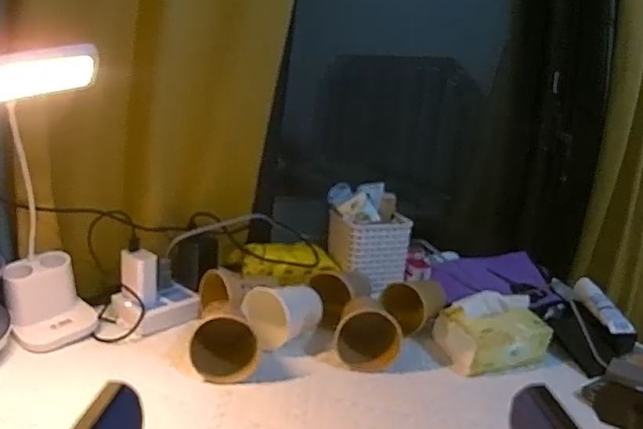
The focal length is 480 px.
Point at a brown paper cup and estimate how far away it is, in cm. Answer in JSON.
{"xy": [366, 338], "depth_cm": 53.9}
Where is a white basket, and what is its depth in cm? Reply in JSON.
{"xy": [371, 249], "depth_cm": 67.4}
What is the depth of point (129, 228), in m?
0.557
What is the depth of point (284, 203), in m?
0.835
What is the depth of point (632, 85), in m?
0.940
